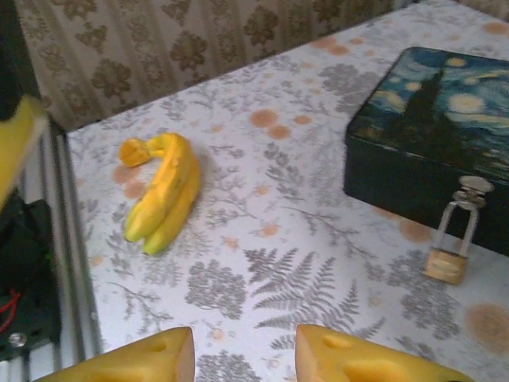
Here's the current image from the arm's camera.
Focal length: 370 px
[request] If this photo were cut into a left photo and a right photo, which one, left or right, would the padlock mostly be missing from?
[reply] left
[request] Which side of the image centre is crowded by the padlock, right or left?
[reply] right
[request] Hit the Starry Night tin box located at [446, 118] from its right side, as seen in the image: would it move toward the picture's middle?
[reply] yes
